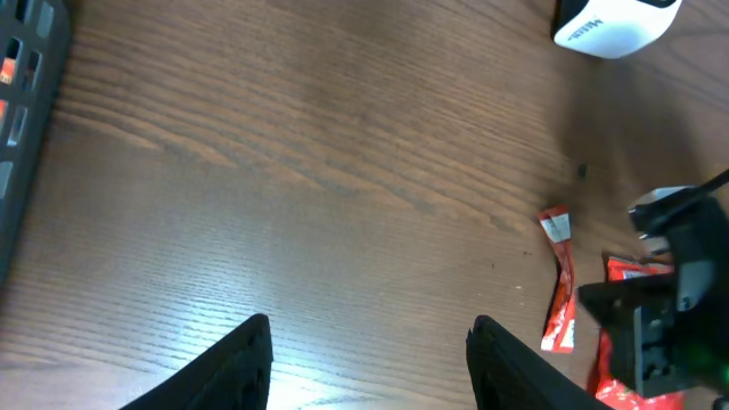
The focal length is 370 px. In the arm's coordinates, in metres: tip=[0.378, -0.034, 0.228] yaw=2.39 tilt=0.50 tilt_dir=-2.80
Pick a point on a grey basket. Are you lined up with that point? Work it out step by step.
Grey basket: at (34, 18)
Going straight down, the gripper lands at: (299, 239)
Offset right in the image ≈ -0.164 m
Offset up in the image ≈ 0.145 m
Image right, in the arm's axes = (cos(yaw), sin(yaw)) = (cos(2.39), sin(2.39)) = (-0.731, 0.683)
Image up, in the arm's axes = (-sin(yaw), cos(yaw)) = (-0.683, -0.731)
Move = offset right · image right + offset up · image up = -0.164 · (-0.731, 0.683) + 0.145 · (-0.683, -0.731) = (0.021, -0.218) m
New position = tip + move = (0.378, -0.034) + (0.021, -0.218) = (0.399, -0.252) m
Length of the move = √(0.021² + (-0.218)²) = 0.219 m
Lined up (within 0.02 m)? 0.219 ≥ 0.02, so no
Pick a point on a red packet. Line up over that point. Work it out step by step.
Red packet: at (558, 339)
Going straight down, the gripper lands at: (299, 239)
Offset right in the image ≈ 0.269 m
Offset up in the image ≈ -0.110 m
Image right, in the arm's axes = (cos(yaw), sin(yaw)) = (cos(2.39), sin(2.39)) = (-0.731, 0.683)
Image up, in the arm's axes = (-sin(yaw), cos(yaw)) = (-0.683, -0.731)
Move = offset right · image right + offset up · image up = 0.269 · (-0.731, 0.683) + (-0.110) · (-0.683, -0.731) = (-0.122, 0.264) m
New position = tip + move = (0.378, -0.034) + (-0.122, 0.264) = (0.256, 0.230) m
Length of the move = √((-0.122)² + 0.264²) = 0.291 m
Lined up to begin with (within 0.02 m)? 0.291 ≥ 0.02, so no
